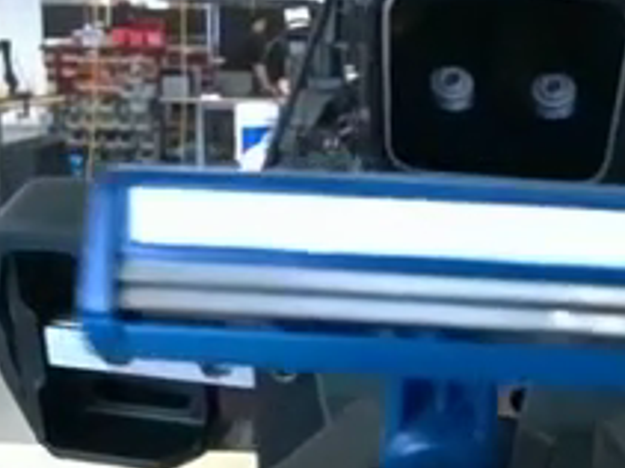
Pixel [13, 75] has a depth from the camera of 5.237 m.
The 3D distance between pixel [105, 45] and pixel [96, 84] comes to 0.201 m.
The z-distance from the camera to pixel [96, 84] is 5.124 m.
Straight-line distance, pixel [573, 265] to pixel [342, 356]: 0.019 m.
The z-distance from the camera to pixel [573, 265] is 0.071 m.
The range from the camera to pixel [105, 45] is 5.087 m.
